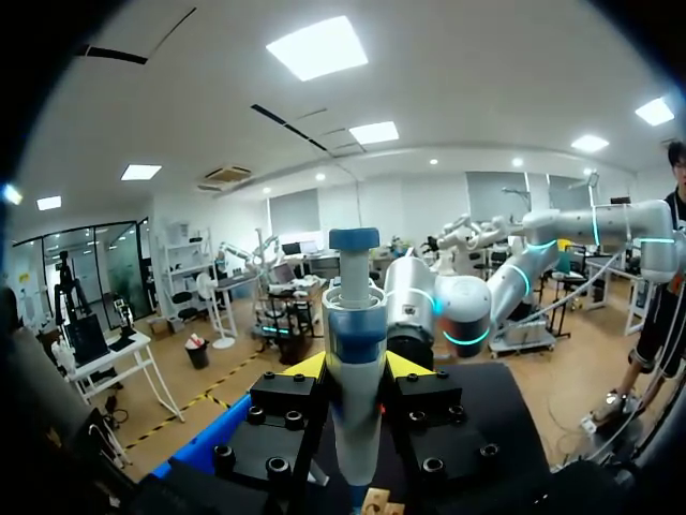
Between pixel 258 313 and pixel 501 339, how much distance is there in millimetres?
3243

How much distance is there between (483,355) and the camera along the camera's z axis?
6.006ft

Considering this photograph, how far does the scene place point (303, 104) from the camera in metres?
1.824

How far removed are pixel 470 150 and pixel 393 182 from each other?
2161 millimetres

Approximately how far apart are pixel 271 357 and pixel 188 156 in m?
2.857

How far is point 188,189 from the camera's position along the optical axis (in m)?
3.523

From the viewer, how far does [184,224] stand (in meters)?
3.500

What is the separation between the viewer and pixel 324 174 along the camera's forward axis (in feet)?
14.675

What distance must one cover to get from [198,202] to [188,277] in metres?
1.725

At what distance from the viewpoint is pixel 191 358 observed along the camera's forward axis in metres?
1.873

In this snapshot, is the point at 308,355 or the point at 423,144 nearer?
the point at 308,355

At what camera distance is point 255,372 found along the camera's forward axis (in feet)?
6.406

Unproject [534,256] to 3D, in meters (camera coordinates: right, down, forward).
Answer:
(0.476, -0.031, 0.463)

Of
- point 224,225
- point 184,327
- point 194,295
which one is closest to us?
point 184,327

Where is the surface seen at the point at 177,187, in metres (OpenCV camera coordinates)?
(-3.373, -1.555, 3.175)

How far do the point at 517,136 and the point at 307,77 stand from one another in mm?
3119

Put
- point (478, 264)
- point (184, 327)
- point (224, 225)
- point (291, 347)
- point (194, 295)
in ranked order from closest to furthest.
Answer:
point (291, 347) < point (184, 327) < point (194, 295) < point (478, 264) < point (224, 225)

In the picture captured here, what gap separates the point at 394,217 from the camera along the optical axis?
202.73 inches

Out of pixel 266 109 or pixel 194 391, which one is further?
pixel 266 109

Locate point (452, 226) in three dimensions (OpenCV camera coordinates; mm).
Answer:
(1115, -468, 2369)

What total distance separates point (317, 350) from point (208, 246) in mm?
3651

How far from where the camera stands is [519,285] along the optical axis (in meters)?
0.425
